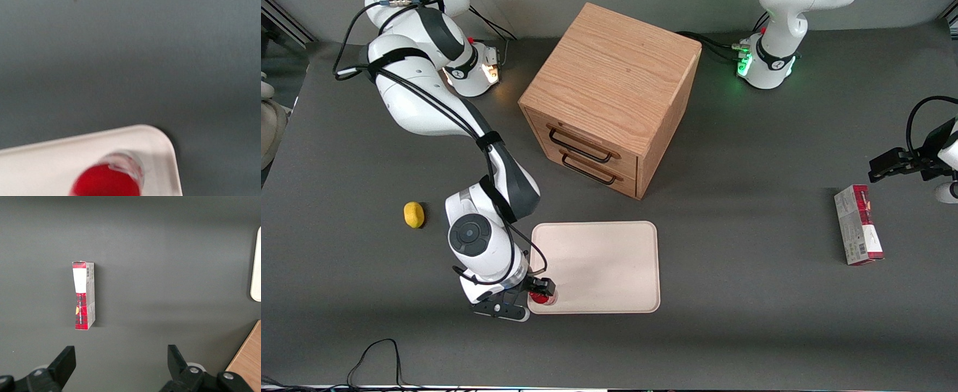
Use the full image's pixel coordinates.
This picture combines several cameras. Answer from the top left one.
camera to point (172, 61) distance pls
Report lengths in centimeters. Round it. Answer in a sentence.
From the lens, point (172, 61) is about 31 centimeters away.
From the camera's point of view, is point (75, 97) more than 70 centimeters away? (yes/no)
no
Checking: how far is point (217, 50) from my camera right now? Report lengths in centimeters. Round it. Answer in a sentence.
Relative to the camera, point (217, 50) sits at a depth of 31 centimeters.
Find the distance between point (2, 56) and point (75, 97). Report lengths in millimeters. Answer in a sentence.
Going straight from point (2, 56) to point (75, 97) covers 97 millimeters.
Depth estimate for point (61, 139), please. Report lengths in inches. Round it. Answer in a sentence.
From the lens, point (61, 139) is about 12 inches away.
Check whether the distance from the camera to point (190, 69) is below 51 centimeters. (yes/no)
yes
